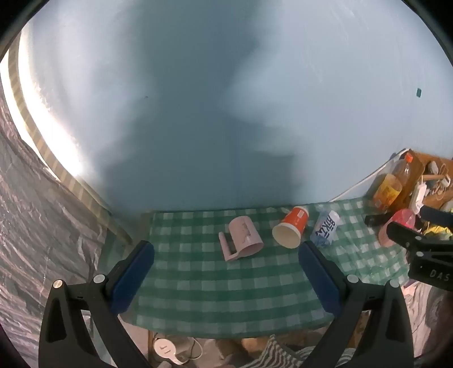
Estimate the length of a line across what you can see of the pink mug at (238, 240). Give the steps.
Real size ≈ 10.4 cm
Endpoints: (229, 222), (246, 256)
Size in pixels = sqrt((246 - 229)^2 + (256 - 222)^2) = 38 px
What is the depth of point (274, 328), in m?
0.315
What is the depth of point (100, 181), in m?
0.470
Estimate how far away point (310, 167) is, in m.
0.441
